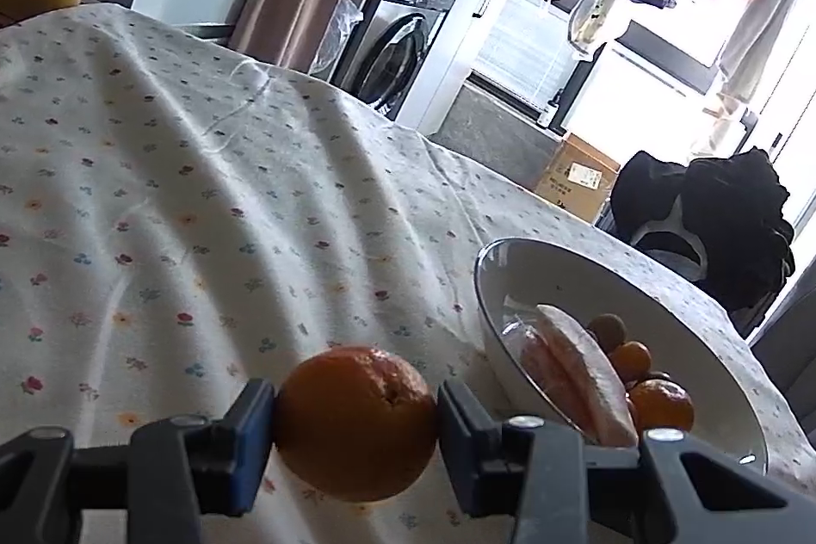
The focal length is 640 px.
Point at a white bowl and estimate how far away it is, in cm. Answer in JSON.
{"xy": [518, 275], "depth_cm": 36.7}
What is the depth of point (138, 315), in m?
0.243
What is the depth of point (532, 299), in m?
0.374
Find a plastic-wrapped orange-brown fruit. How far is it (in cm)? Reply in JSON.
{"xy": [355, 426], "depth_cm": 12.6}
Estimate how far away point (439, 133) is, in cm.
296.7
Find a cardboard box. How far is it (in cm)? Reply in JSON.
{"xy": [580, 174], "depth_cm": 244.6}
